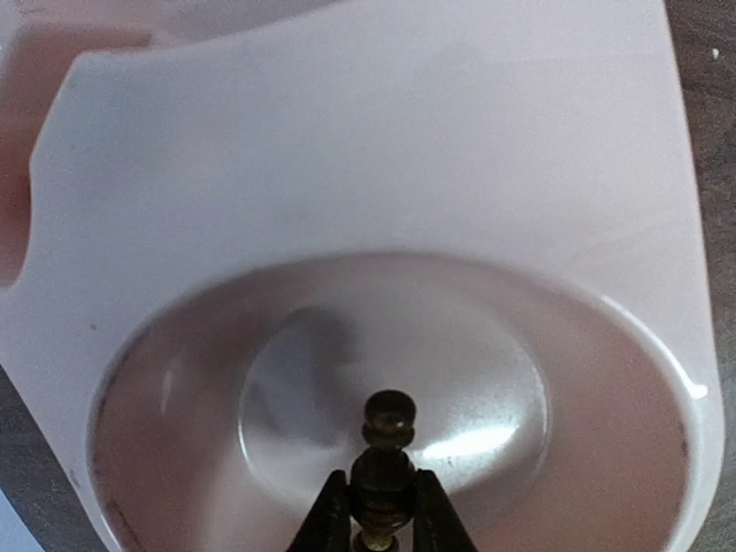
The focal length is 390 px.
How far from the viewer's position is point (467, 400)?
0.321ft

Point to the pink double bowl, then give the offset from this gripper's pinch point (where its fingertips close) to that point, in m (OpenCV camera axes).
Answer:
[345,173], offset (-0.005, -0.065, -0.052)

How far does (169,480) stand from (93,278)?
58 millimetres

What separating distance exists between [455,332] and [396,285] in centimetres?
1.9

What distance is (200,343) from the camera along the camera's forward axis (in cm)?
7.3

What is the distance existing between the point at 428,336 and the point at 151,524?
0.084 m

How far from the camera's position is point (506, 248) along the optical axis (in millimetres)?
42

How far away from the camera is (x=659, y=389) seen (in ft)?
0.156

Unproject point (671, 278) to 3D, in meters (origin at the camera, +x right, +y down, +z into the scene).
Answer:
(0.038, -0.001, 0.041)

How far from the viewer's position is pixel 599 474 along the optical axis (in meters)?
0.075

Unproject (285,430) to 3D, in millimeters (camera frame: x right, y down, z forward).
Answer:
(-27, 41, 104)

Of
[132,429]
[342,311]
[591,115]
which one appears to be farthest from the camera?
[342,311]

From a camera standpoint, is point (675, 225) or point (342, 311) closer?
point (675, 225)

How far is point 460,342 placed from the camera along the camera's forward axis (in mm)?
93

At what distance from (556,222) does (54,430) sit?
0.093 m

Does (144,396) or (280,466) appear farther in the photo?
(280,466)

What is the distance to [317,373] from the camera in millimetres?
99

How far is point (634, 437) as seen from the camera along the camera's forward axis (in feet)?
0.199
